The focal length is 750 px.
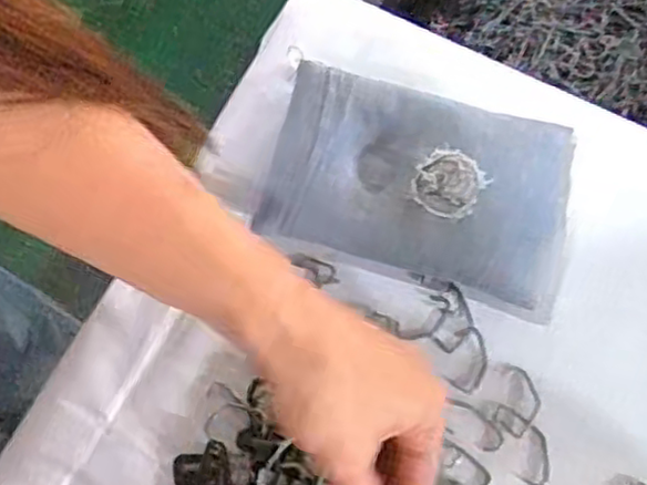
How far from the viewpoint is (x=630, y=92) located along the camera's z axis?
607 millimetres

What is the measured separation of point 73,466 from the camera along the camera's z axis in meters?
0.398

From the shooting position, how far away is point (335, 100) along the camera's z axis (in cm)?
44.4

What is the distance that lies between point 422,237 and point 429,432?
13.7 cm

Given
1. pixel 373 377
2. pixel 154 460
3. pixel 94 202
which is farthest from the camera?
pixel 154 460

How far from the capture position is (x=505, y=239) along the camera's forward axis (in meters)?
0.423

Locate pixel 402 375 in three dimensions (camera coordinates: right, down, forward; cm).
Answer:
(3.1, 5.2, 29.4)

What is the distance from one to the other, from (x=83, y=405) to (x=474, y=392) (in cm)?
21.7

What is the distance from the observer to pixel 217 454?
1.320ft

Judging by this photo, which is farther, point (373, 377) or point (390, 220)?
point (390, 220)

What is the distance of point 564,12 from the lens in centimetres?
61.1

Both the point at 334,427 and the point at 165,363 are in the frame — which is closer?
the point at 334,427

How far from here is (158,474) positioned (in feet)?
1.313

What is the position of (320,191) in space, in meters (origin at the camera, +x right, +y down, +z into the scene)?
(-0.002, -0.029, 0.431)

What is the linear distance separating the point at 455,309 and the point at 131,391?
18.8cm

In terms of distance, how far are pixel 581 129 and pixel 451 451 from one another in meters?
0.206

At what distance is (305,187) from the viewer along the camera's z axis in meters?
0.432

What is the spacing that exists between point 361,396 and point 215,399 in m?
0.147

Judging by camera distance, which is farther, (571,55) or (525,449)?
(571,55)

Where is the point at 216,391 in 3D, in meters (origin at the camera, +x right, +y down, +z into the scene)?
(-0.059, 0.082, 0.412)

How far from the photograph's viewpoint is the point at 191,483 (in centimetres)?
39.9

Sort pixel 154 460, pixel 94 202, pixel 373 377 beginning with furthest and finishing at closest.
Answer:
1. pixel 154 460
2. pixel 373 377
3. pixel 94 202

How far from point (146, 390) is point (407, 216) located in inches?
6.85
